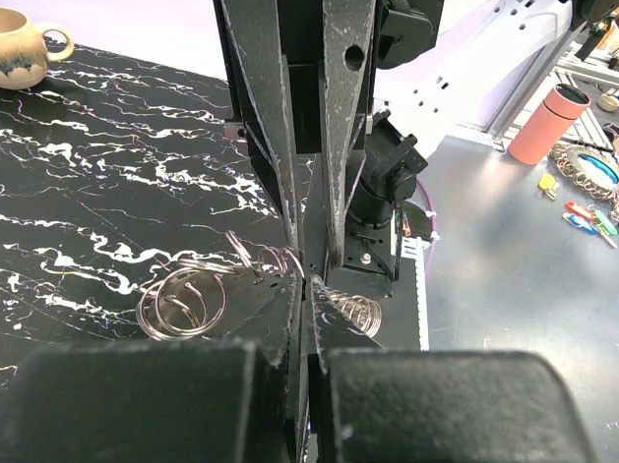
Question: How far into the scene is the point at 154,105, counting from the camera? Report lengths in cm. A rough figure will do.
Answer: 62 cm

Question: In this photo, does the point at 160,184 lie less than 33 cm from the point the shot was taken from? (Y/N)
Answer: N

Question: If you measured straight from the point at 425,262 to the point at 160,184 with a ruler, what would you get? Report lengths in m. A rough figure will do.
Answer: 0.38 m

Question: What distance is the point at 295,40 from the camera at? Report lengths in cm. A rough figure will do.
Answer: 16 cm

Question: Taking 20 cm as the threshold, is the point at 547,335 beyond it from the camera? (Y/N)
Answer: Y

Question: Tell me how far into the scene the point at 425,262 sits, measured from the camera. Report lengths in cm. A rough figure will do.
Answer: 52 cm

